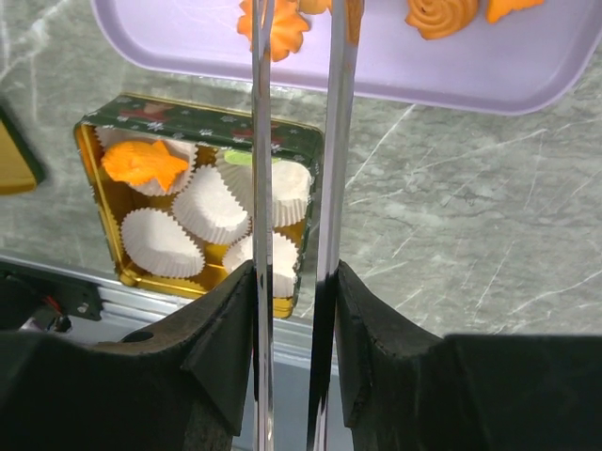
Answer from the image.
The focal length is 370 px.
Relative to the camera, the surface at (420,231) sits at a depth of 32.4 cm.
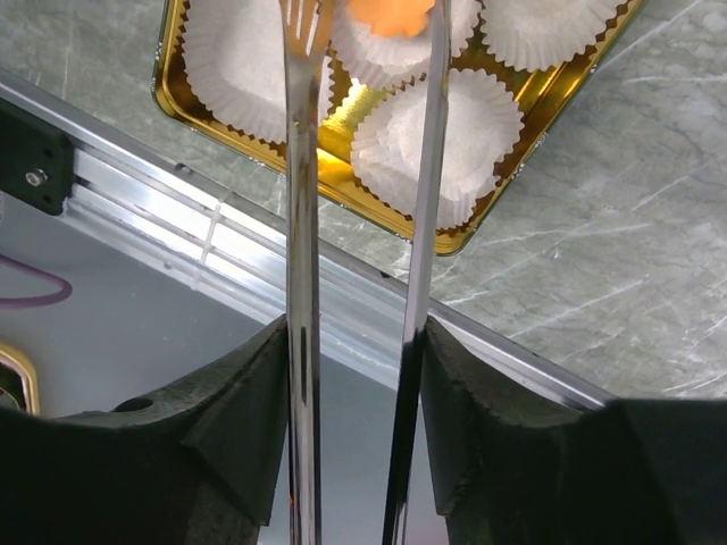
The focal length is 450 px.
Relative to the camera, the surface at (680,277) sits at a depth of 26.7 cm.
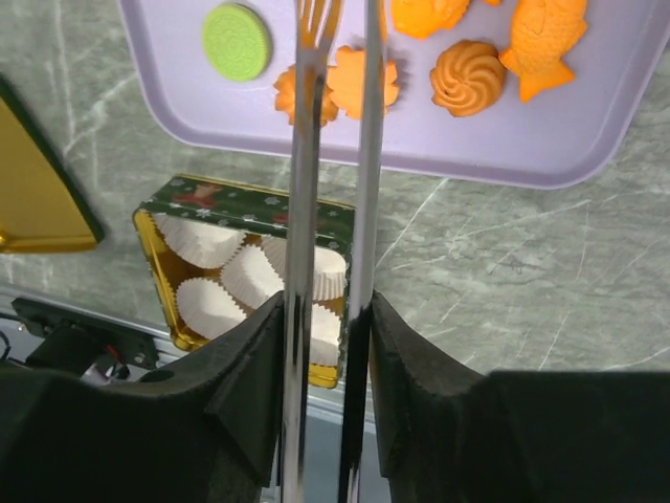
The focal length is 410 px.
Relative to the camera, the surface at (382,305) sits at a depth of 12.8 cm.
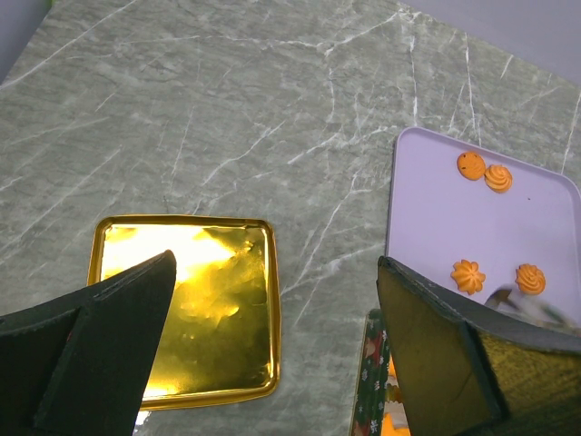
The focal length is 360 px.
Relative to the camera, the surface at (116,329) sits at a depth of 9.9 cm.
